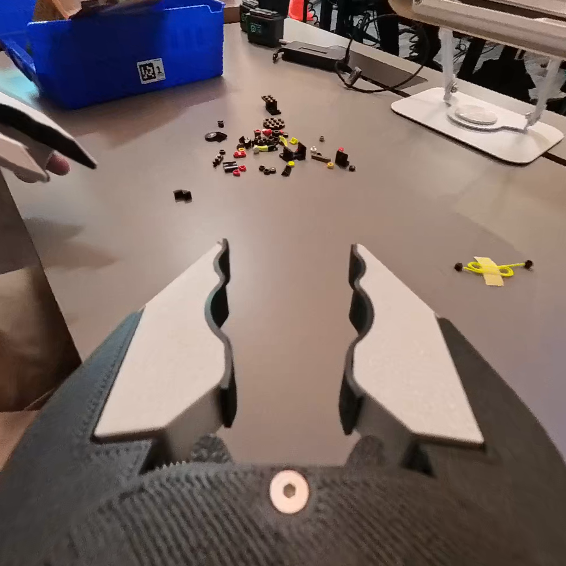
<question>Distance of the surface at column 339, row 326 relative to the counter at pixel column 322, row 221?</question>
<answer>approx 4.9in</answer>
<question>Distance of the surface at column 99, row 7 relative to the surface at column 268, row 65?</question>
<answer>approx 12.4in</answer>
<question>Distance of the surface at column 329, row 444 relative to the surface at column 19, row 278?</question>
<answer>approx 14.9in</answer>
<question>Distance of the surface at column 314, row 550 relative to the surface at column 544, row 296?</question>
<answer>approx 12.4in</answer>
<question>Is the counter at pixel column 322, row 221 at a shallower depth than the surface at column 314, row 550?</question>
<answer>no</answer>
